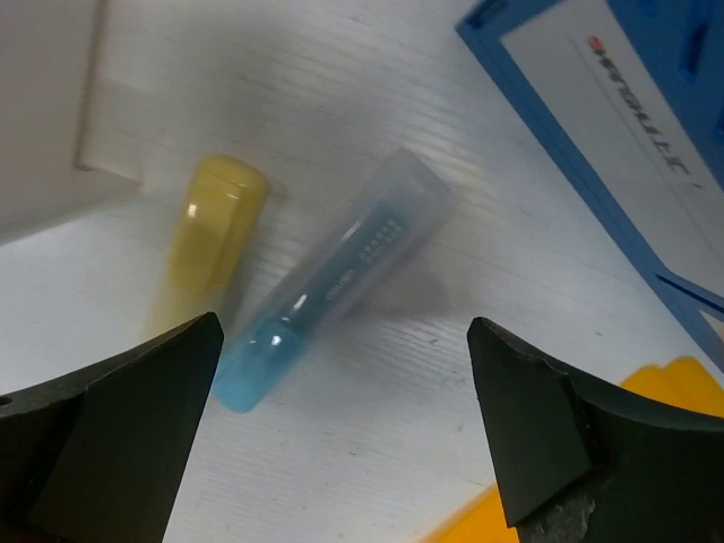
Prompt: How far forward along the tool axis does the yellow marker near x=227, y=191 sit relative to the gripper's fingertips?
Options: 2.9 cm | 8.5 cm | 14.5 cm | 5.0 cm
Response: 2.9 cm

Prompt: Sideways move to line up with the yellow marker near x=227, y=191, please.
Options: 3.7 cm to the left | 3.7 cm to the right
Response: 3.7 cm to the left

